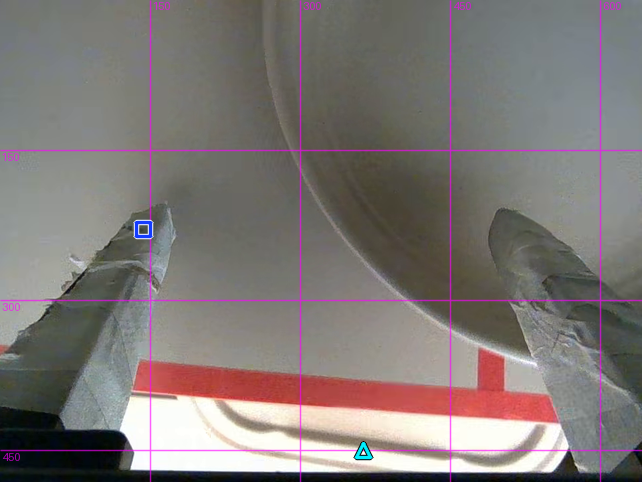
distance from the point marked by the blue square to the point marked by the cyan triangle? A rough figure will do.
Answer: It's about 175 millimetres.
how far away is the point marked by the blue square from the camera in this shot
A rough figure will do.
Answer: It's roughly 108 millimetres from the lens.
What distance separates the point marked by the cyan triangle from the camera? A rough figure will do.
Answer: Estimated at 225 millimetres.
